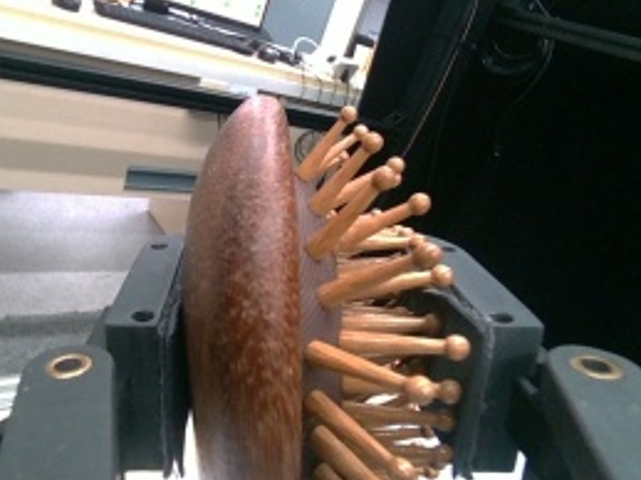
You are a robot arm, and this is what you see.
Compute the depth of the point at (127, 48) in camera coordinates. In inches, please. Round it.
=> 45 inches.
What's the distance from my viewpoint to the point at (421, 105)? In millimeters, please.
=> The point at (421, 105) sits about 1314 millimeters away.
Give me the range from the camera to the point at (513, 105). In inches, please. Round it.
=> Roughly 54 inches.
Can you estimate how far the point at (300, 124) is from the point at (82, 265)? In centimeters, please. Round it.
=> Best guess: 87 centimeters.
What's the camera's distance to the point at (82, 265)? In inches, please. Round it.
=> It's 63 inches away.
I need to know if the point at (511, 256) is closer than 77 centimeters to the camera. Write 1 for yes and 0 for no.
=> 0
